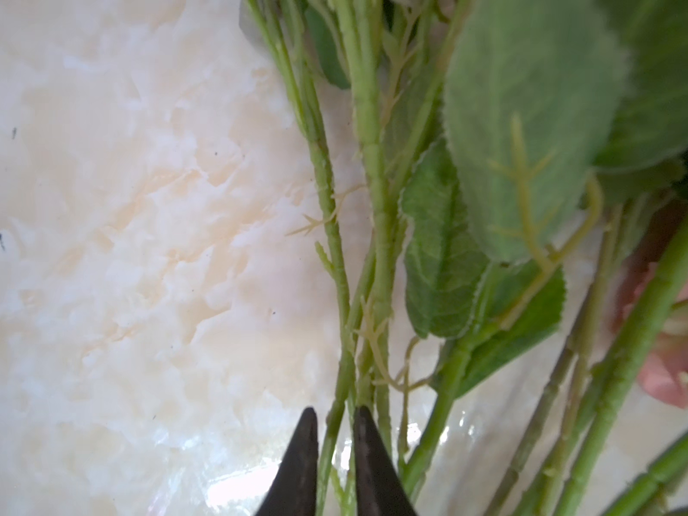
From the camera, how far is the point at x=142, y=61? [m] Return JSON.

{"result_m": 0.128}

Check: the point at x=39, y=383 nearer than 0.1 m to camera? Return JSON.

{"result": false}

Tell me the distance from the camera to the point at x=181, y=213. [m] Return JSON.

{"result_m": 0.131}

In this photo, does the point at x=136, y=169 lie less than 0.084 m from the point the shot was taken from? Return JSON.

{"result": false}

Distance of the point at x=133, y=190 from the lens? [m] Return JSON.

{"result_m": 0.131}

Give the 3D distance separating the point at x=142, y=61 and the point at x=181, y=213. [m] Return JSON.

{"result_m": 0.067}

